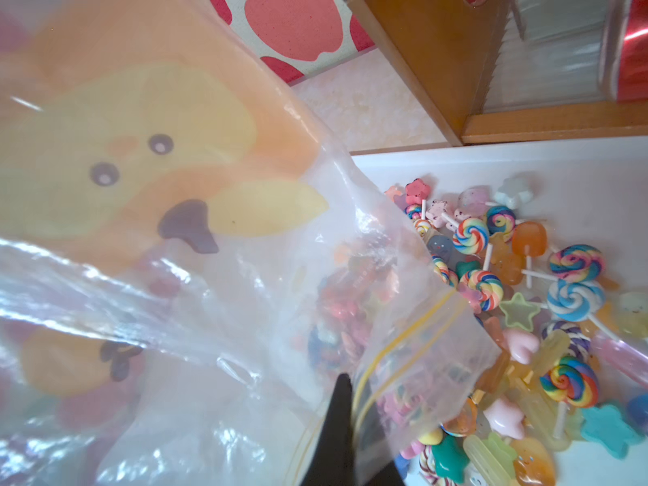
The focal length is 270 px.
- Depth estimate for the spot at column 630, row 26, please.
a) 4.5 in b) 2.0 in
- a
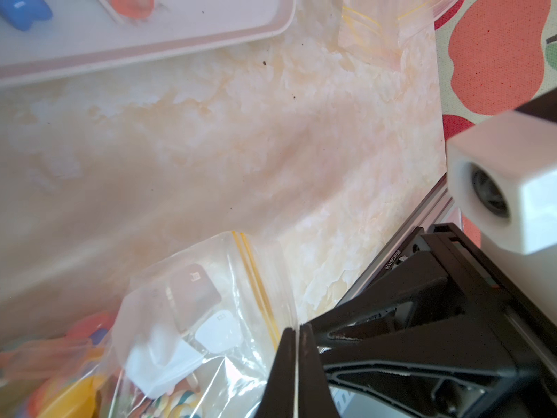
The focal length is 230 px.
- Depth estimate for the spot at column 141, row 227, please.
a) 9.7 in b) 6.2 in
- b
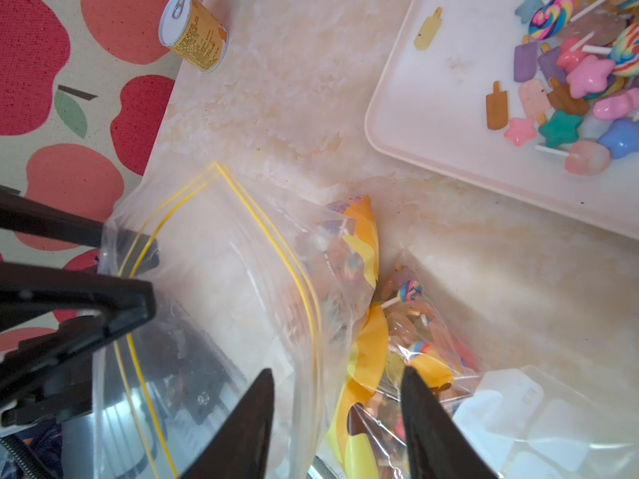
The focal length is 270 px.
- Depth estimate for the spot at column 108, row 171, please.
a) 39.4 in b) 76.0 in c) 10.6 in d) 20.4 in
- d
